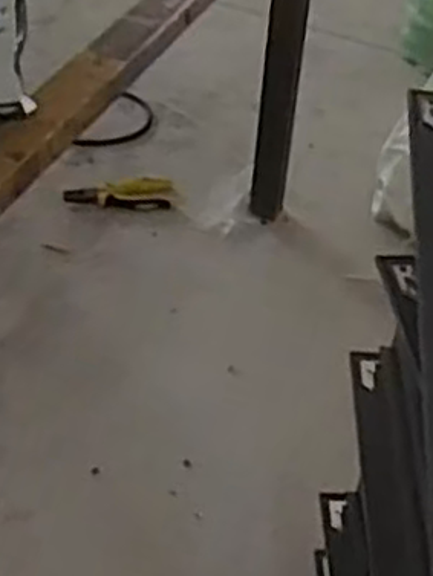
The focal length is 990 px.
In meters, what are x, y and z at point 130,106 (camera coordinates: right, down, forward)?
(-0.162, -0.342, 1.881)

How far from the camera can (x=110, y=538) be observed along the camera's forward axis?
3.879 feet

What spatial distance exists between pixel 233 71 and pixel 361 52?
31.5cm

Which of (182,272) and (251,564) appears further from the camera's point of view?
(182,272)

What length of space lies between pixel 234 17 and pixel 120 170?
0.502 m

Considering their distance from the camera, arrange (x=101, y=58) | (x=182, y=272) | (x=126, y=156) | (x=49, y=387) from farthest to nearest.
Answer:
(x=126, y=156), (x=182, y=272), (x=49, y=387), (x=101, y=58)

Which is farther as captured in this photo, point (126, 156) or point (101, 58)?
point (126, 156)

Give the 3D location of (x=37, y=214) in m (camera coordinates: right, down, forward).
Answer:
(-0.301, -0.123, 1.659)

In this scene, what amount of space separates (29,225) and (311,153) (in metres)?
0.503

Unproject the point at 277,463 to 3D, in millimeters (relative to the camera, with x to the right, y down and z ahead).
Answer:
(80, 231, 1283)

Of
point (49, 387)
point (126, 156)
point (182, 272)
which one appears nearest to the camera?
point (49, 387)

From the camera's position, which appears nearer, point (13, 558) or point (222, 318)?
point (13, 558)

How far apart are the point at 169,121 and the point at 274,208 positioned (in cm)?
35.5

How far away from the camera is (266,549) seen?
117.4 centimetres

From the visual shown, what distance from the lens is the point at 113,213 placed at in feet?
5.476

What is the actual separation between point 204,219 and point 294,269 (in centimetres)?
19.3

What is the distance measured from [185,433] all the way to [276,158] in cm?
51.8

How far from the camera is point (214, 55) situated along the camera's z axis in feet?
6.765

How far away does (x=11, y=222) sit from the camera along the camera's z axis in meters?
1.639

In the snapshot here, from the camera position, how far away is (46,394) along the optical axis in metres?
1.359

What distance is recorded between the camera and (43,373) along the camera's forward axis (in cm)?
139.3

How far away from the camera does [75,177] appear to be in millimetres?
1726

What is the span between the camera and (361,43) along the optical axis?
72.28 inches
